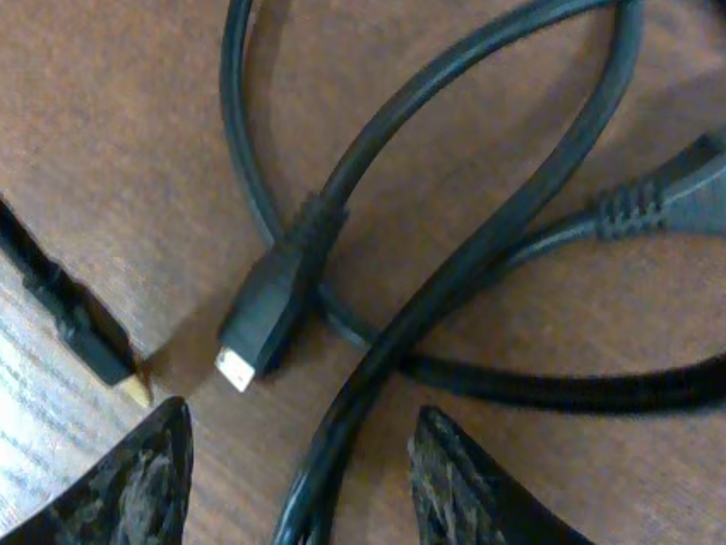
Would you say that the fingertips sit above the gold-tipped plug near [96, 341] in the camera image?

no

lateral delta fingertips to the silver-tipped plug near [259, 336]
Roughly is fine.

10 mm left

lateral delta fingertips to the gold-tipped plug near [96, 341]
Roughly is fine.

44 mm left

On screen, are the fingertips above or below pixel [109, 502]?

above

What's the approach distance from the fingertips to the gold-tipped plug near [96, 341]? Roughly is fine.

26 mm

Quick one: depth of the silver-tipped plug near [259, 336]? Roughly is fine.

117 mm

